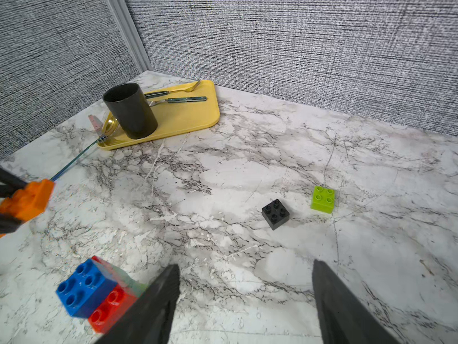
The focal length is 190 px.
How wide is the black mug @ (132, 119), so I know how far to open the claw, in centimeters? Roughly 7.6 centimeters.
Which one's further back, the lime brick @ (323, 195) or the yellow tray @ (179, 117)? I'd go with the yellow tray.
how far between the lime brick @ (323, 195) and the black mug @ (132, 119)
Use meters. It comes to 0.431 meters.
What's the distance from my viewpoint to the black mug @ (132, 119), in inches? 17.4 inches.
